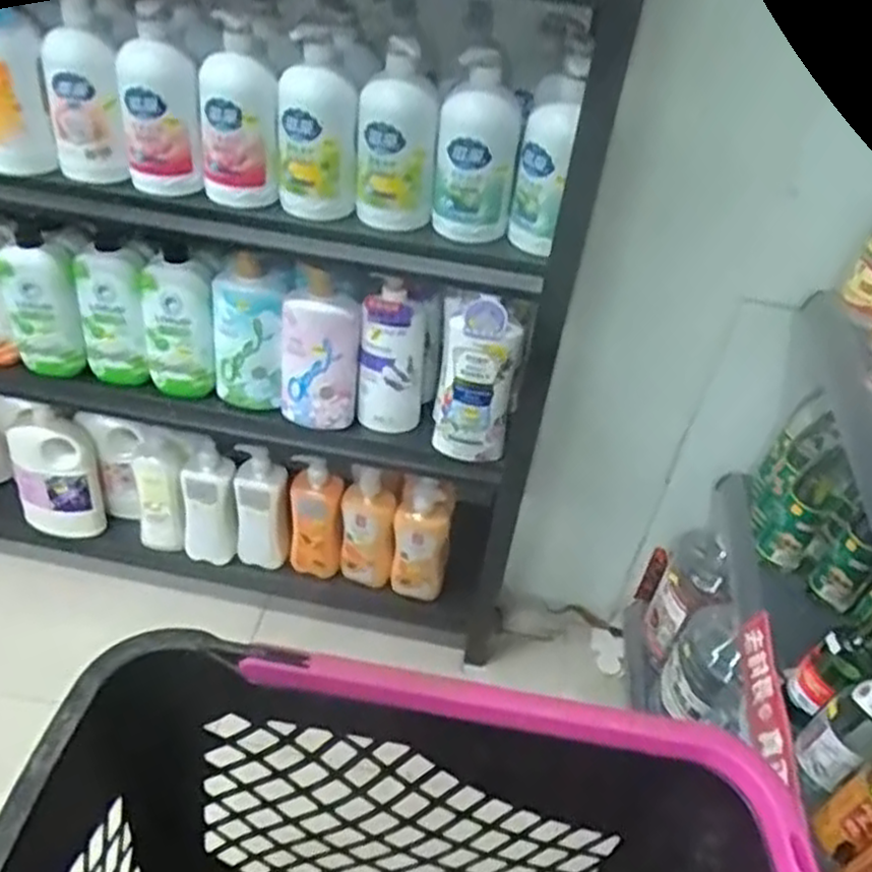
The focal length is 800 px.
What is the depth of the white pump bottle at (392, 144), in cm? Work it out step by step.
Endpoints: (404, 35), (390, 231)
Physical size ~ 22.8 cm
Size in pixels = sqrt((404 - 390)**2 + (231 - 35)**2) = 196 px
Depth = focal length * physical size / size in pixels = 800 * 22.8 / 196 = 93.1 cm
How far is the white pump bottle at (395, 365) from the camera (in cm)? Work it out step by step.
Endpoints: (396, 278), (387, 434)
Physical size ~ 22.7 cm
Size in pixels = sqrt((396 - 387)**2 + (434 - 278)**2) = 156 px
Depth = focal length * physical size / size in pixels = 800 * 22.7 / 156 = 116.4 cm
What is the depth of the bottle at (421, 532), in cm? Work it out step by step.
Endpoints: (427, 478), (415, 599)
Physical size ~ 21.0 cm
Size in pixels = sqrt((427 - 415)**2 + (599 - 478)**2) = 122 px
Depth = focal length * physical size / size in pixels = 800 * 21.0 / 122 = 137.7 cm
